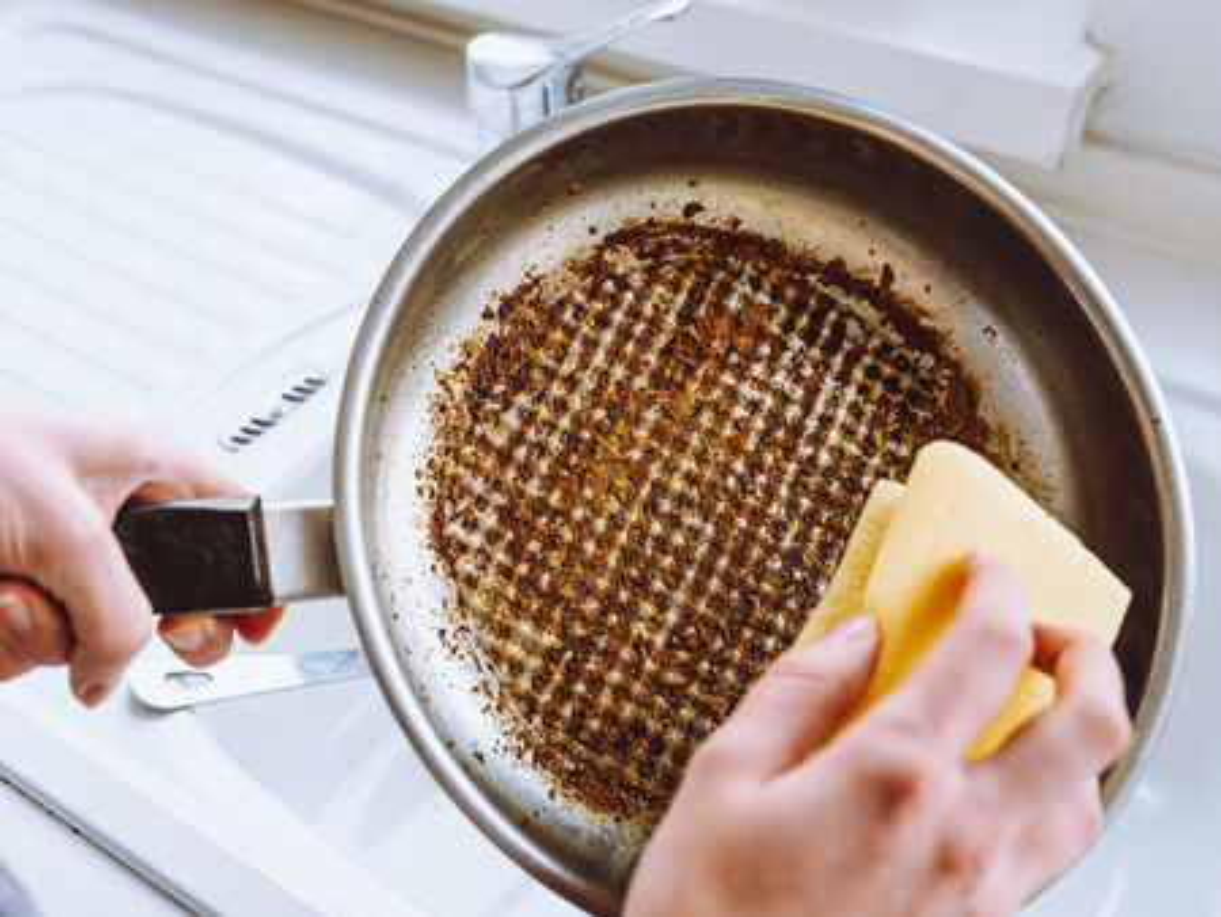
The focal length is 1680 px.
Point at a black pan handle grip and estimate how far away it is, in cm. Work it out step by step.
Pixel: (199, 554)
Edges: (115, 533), (267, 568)
Size in pixels = sqrt((267 - 115)**2 + (568 - 533)**2) = 156 px
Real size ~ 4.9 cm
Depth = focal length * real size / size in pixels = 1680 * 4.9 / 156 = 52.8 cm
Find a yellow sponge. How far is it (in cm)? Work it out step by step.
Pixel: (932, 557)
Edges: (845, 552), (1127, 603)
Size in pixels = sqrt((1127 - 845)**2 + (603 - 552)**2) = 287 px
Real size ~ 8.4 cm
Depth = focal length * real size / size in pixels = 1680 * 8.4 / 287 = 49.2 cm
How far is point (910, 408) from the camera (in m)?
0.61
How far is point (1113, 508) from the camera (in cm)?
58.4
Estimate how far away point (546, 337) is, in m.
0.62
